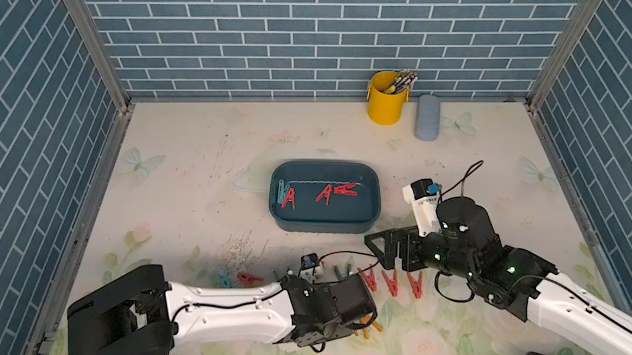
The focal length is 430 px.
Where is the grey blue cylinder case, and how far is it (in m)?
(428, 108), 1.191 m
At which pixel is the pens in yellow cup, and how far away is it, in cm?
(406, 80), 104.7 cm
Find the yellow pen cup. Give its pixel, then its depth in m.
(385, 109), 1.166 m
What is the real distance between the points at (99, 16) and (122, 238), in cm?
53.9
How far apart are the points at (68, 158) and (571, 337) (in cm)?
101.5
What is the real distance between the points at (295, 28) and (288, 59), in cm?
10.3
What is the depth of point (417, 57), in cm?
115.9
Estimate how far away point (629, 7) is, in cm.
91.5
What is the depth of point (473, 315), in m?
0.865
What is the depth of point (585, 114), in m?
1.052
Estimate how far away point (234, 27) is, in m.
1.088
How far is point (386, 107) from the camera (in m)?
1.160
